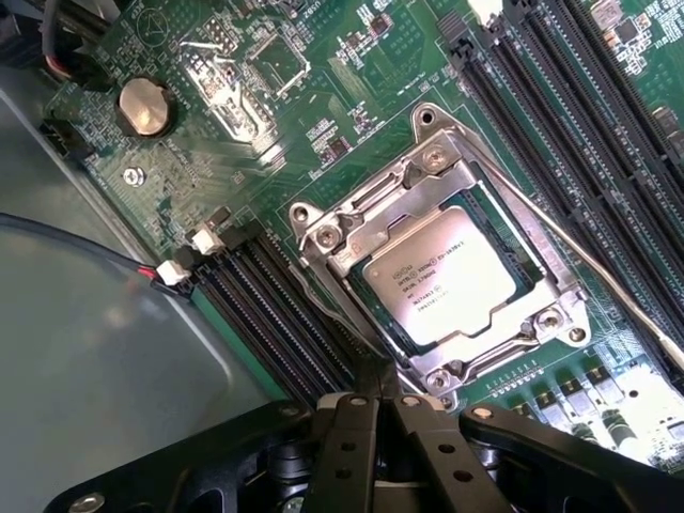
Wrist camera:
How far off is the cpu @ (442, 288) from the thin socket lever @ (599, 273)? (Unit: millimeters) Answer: 51 mm
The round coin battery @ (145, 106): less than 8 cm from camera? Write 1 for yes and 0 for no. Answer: 0
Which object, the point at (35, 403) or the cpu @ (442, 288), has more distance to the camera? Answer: the cpu @ (442, 288)
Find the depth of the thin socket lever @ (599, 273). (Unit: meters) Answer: 0.14 m
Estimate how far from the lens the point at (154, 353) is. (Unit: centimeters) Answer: 15 cm
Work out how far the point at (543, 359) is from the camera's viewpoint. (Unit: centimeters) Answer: 16 cm
